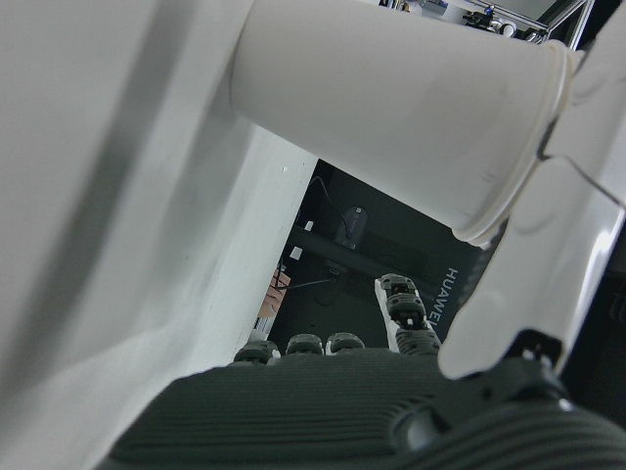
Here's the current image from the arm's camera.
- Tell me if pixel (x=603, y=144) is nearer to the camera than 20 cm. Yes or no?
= Yes.
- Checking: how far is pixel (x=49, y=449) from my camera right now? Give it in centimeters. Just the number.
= 14.4
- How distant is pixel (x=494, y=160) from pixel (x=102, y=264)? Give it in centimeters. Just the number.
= 11.8
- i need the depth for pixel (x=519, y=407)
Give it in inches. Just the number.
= 2.7
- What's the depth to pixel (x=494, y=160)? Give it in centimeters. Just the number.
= 13.3
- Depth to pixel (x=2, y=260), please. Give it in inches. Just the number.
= 3.5
